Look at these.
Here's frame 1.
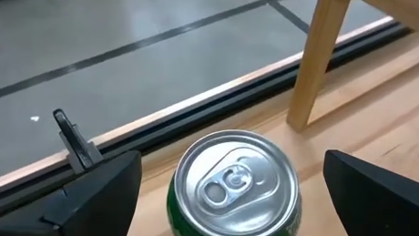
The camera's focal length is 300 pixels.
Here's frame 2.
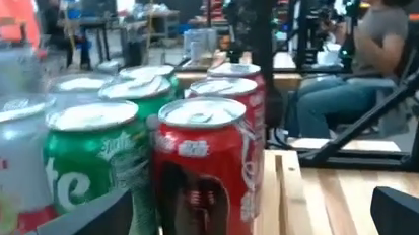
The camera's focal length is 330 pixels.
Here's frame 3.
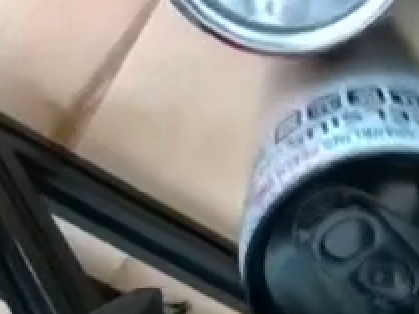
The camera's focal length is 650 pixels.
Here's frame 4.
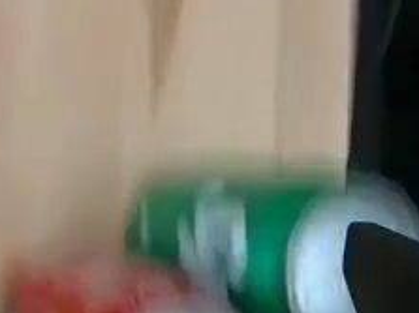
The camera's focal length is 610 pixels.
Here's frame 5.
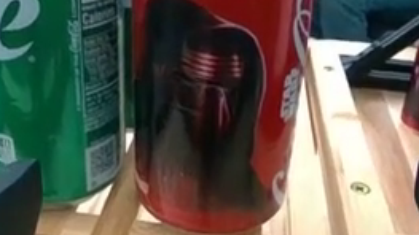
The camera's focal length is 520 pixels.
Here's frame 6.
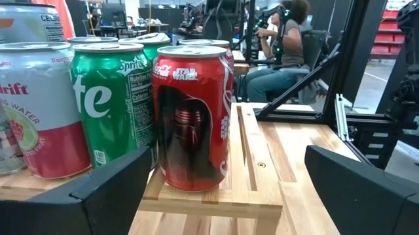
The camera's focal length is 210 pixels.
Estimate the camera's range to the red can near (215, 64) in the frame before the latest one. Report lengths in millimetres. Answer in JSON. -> {"estimate_mm": 163}
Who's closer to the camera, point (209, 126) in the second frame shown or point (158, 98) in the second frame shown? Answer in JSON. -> {"estimate": "point (209, 126) in the second frame shown"}
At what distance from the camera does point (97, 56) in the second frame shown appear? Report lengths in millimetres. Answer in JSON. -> {"estimate_mm": 5607}
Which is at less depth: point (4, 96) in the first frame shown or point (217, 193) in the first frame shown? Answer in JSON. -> {"estimate": "point (217, 193) in the first frame shown"}
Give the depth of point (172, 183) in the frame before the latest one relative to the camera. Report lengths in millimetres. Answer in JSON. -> {"estimate_mm": 190}
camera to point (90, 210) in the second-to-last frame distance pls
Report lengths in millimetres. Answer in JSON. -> {"estimate_mm": 220}
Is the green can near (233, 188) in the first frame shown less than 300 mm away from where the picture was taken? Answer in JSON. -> {"estimate": true}
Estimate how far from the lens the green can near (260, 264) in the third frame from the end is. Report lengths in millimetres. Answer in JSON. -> {"estimate_mm": 202}
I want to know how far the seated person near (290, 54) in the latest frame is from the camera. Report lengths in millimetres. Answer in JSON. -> {"estimate_mm": 1833}
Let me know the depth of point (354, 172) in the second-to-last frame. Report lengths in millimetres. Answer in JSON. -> {"estimate_mm": 260}
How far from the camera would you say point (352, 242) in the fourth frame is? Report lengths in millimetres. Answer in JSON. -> {"estimate_mm": 111}
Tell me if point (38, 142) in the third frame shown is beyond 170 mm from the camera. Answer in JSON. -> {"estimate": true}
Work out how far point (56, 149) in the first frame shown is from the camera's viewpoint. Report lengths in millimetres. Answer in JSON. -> {"estimate_mm": 1305}
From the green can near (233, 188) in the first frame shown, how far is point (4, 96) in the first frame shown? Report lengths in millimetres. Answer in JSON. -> {"estimate_mm": 1760}
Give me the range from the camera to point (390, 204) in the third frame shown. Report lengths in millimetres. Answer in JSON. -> {"estimate_mm": 119}
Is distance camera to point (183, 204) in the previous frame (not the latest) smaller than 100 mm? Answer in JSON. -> {"estimate": false}
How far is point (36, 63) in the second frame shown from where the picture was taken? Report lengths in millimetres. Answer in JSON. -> {"estimate_mm": 305}
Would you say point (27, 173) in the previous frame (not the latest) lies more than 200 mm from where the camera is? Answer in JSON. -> {"estimate": false}
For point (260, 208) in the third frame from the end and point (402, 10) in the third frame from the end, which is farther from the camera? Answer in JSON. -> {"estimate": "point (402, 10) in the third frame from the end"}
